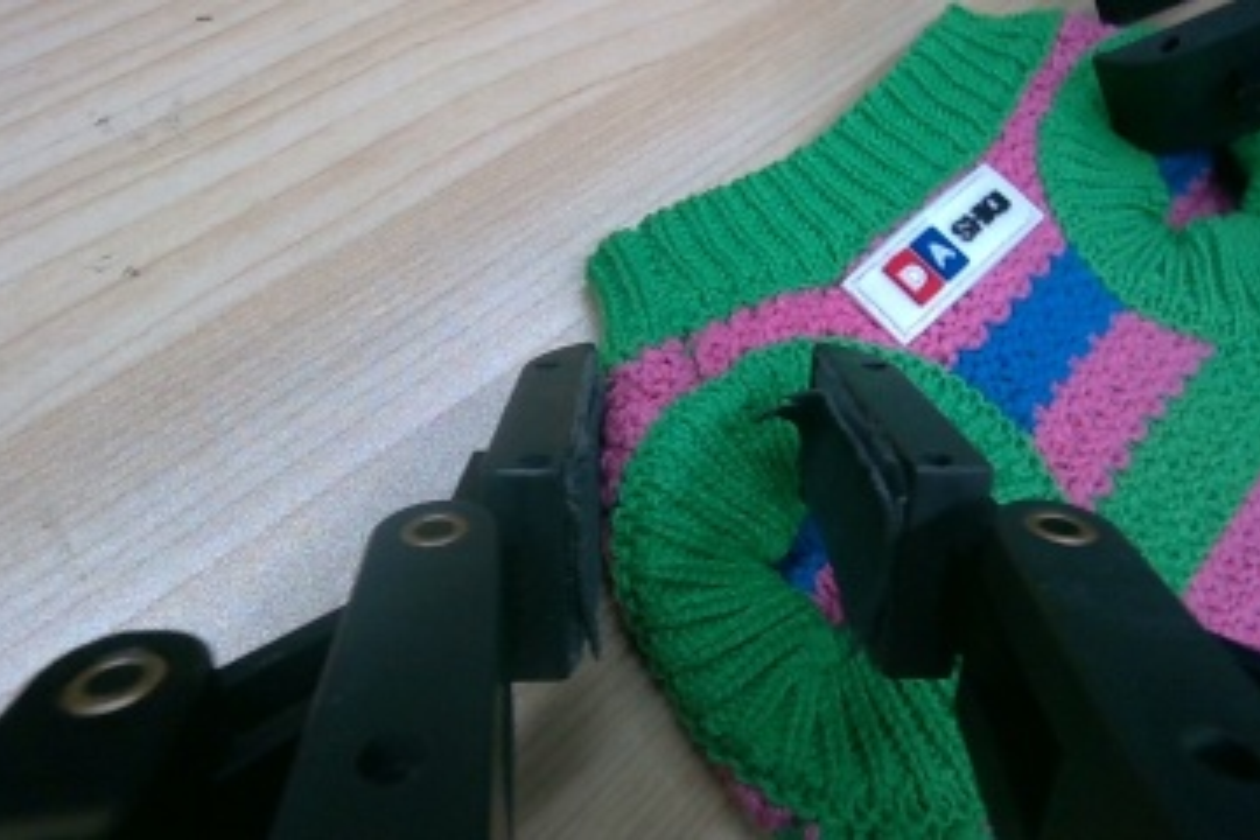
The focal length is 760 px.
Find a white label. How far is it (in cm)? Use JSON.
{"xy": [932, 260], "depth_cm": 12.3}
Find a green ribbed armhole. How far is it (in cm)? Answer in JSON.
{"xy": [757, 239], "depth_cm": 11.7}
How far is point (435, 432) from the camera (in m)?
0.110
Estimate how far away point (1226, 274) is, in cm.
12.8
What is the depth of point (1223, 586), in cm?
9.9
